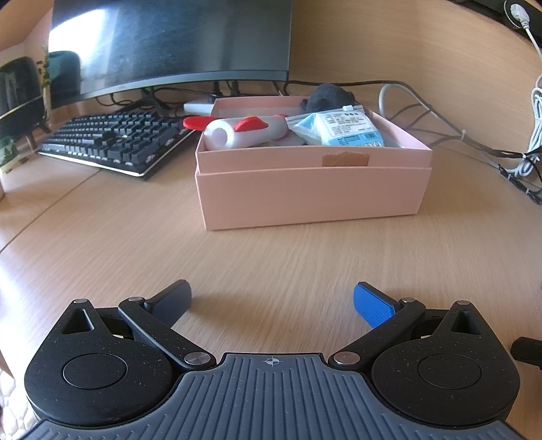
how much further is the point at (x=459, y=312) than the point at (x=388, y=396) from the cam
3 centimetres
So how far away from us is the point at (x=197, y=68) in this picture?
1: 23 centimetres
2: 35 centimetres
2: 35 centimetres
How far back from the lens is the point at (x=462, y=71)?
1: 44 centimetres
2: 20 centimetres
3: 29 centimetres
3: 29 centimetres
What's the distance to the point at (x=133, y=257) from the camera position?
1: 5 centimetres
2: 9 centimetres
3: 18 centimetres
3: 18 centimetres
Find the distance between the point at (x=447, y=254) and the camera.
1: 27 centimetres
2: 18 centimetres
2: 18 centimetres
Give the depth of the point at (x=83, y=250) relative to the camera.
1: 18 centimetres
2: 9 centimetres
1: 18 centimetres
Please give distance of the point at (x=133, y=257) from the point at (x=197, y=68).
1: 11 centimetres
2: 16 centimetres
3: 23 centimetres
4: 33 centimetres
4: 33 centimetres
